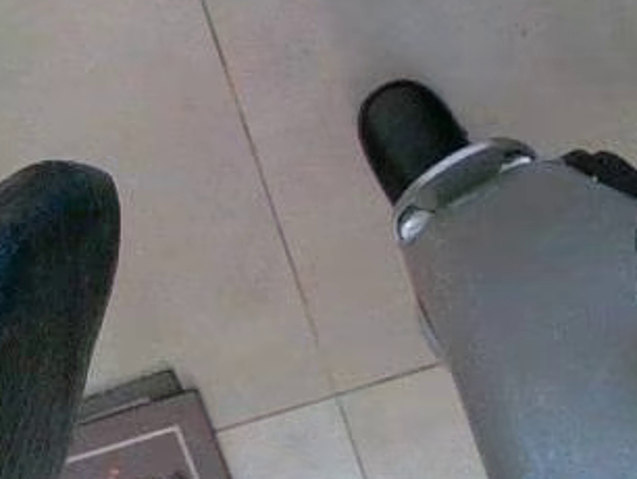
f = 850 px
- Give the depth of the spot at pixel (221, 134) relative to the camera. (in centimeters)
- It's roughly 62 cm from the lens.
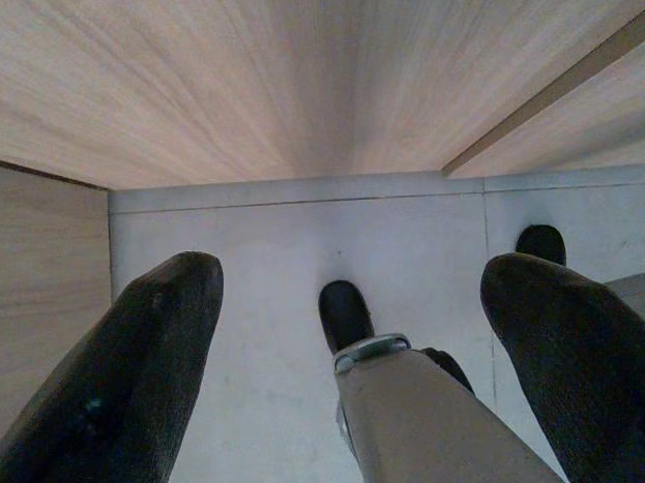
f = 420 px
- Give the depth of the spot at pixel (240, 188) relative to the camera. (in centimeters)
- It's roughly 64 cm from the lens.
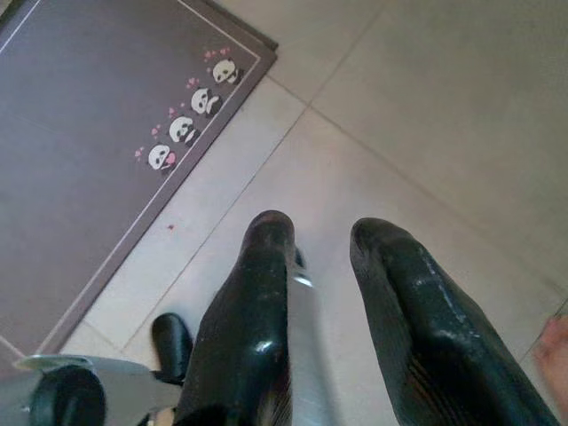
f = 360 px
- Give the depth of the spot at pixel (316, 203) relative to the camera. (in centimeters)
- It's roughly 64 cm from the lens.
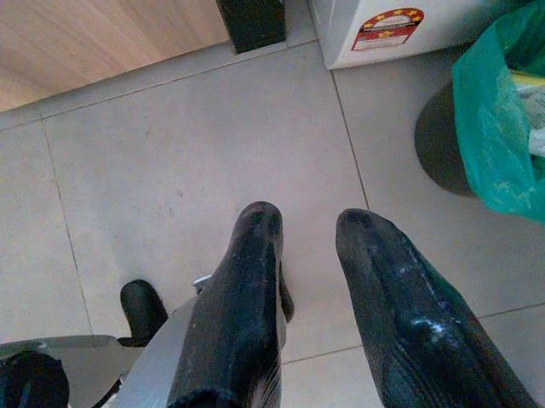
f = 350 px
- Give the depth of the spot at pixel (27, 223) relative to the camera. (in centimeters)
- It's roughly 68 cm from the lens.
